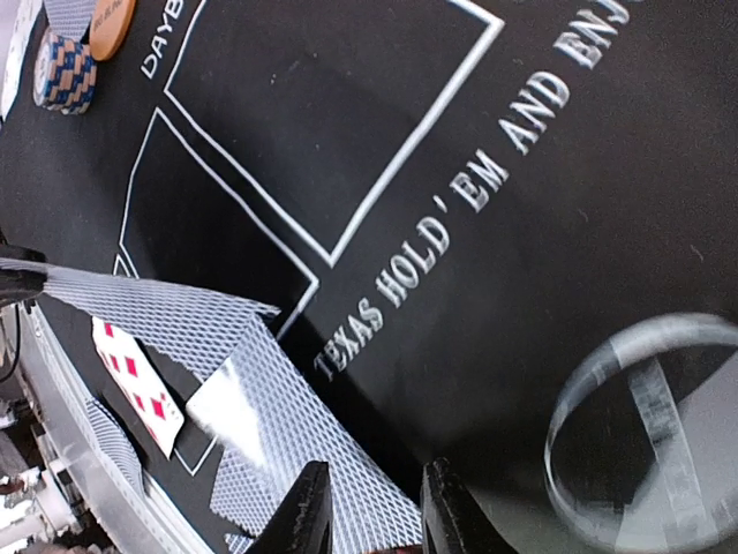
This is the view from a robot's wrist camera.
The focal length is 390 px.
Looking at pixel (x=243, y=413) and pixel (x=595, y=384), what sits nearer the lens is pixel (x=595, y=384).
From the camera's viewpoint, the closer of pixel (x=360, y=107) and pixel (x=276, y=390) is pixel (x=360, y=107).
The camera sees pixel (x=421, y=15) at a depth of 7.3 cm.
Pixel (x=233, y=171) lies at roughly 11.0 cm from the camera.
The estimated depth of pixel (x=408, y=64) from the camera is 7.7 cm.
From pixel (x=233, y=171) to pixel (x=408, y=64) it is 6.1 cm.
